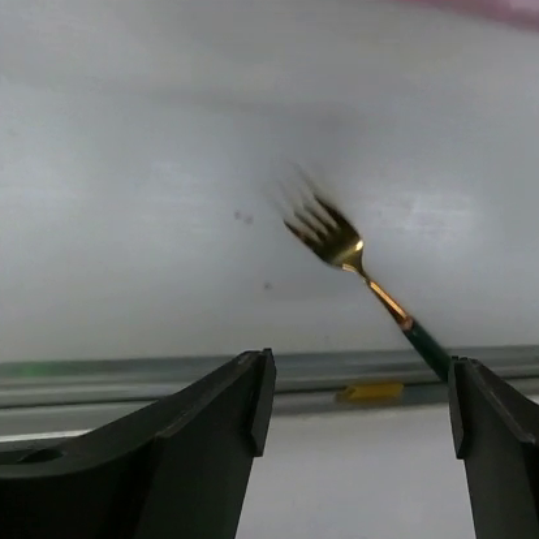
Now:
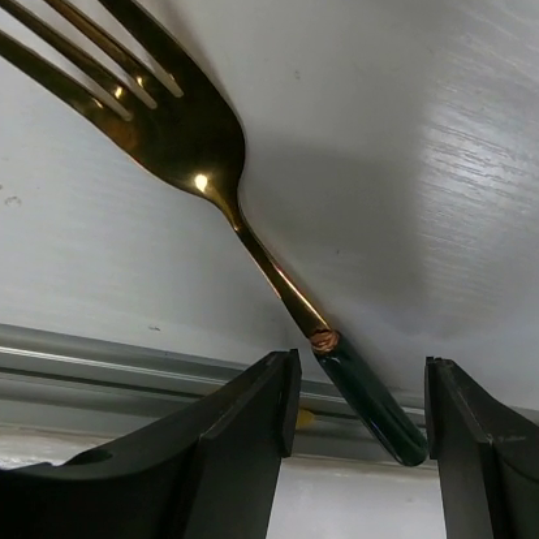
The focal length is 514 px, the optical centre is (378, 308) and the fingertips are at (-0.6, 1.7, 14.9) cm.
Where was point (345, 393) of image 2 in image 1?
[423, 355]
